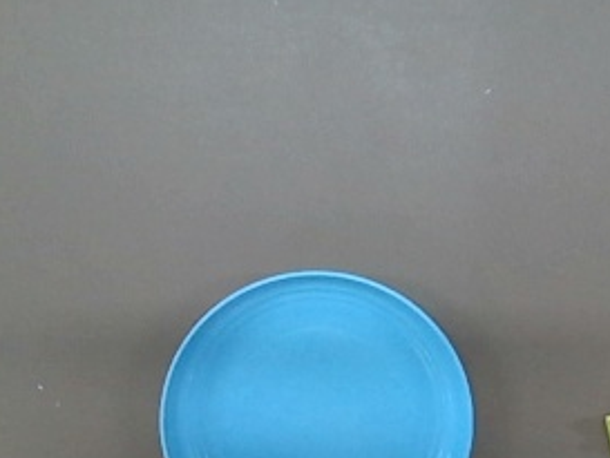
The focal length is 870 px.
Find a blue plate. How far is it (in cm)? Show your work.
Position in the image: (318, 412)
Edge pixels: (161, 421), (472, 421)
Span in pixels = 472 - 161 = 311 px
Real span ≈ 19.8 cm
Depth = focal length · real span / span in pixels = 870 · 19.8 / 311 = 55.4 cm
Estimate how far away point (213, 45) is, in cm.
53.8
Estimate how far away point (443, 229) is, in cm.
55.7
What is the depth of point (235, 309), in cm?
54.9
